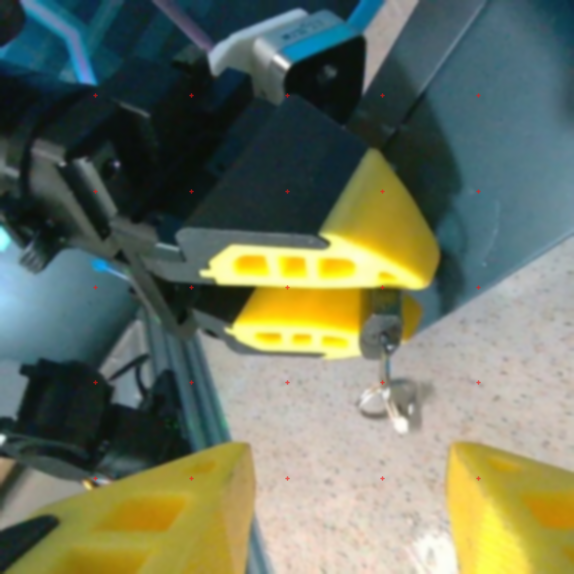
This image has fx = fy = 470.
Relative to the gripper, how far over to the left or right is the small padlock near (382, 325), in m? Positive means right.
0.010
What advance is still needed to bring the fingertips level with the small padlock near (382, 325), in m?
0.051
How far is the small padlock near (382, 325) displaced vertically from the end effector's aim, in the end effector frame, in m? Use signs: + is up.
0.002
